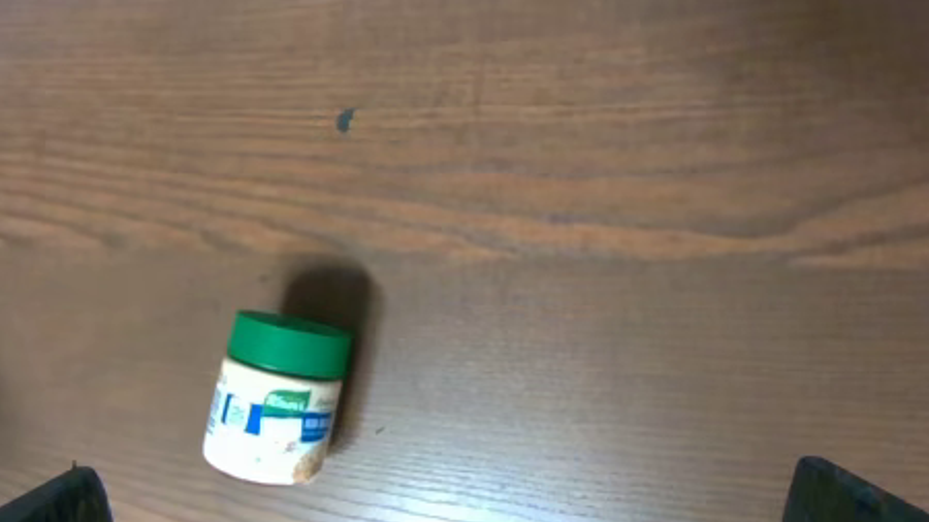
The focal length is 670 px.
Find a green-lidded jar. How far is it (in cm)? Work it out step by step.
Pixel: (287, 353)
Edges: (218, 385), (332, 414)
Apparent span = √((332 - 218)² + (414 - 385)²) = 118 px
Real span ≈ 6.2 cm
Depth = focal length · real span / apparent span = 670 · 6.2 / 118 = 35.2 cm
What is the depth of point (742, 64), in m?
0.356
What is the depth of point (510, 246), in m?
0.383
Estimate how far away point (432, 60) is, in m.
0.405
